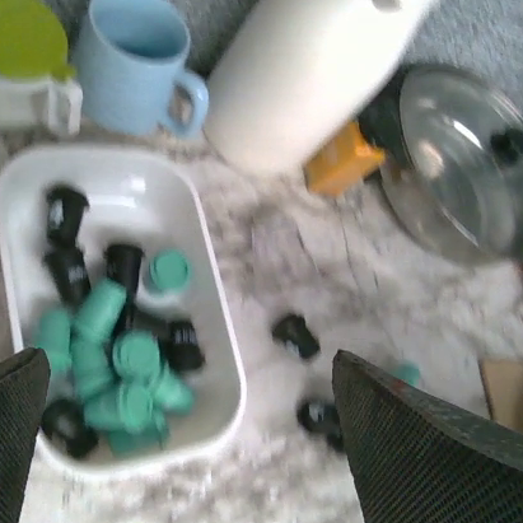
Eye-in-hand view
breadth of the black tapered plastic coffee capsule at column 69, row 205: 2.8 cm
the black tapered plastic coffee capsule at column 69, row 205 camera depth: 39.7 cm
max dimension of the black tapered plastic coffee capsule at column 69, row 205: 5.1 cm
